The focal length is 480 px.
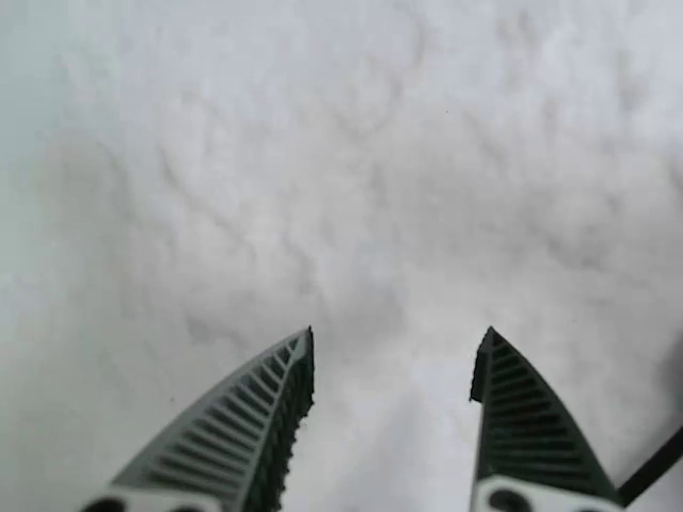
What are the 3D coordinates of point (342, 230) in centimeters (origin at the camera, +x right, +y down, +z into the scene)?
(0.3, -0.5, 14.2)

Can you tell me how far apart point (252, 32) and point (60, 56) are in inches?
2.49

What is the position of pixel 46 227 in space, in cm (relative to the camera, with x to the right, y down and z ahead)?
(-9.2, -0.7, 15.7)

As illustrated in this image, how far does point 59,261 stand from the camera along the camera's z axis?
0.516 ft

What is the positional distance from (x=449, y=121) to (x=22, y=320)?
5.87 inches

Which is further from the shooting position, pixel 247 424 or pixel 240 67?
pixel 240 67

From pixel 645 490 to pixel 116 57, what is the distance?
19.8 centimetres

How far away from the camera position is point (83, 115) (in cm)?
15.3

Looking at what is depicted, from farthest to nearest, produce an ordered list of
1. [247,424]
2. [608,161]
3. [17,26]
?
[17,26] > [608,161] > [247,424]

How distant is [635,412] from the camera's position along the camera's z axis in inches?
5.24

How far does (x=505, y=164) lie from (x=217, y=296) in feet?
0.30

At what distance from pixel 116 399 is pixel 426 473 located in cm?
9.9

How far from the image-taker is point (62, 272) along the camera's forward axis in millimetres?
157

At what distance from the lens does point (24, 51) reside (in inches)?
6.11

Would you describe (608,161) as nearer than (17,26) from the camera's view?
Yes

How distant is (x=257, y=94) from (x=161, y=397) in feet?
0.32

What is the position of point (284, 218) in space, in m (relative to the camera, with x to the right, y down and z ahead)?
(-0.014, -0.009, 0.144)

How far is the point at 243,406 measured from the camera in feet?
0.33

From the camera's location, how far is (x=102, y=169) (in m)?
0.15

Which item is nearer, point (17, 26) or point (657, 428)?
point (657, 428)

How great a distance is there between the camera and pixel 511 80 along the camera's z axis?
0.433 feet

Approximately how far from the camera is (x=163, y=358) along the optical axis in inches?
6.02

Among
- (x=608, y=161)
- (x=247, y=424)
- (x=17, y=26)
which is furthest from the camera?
(x=17, y=26)
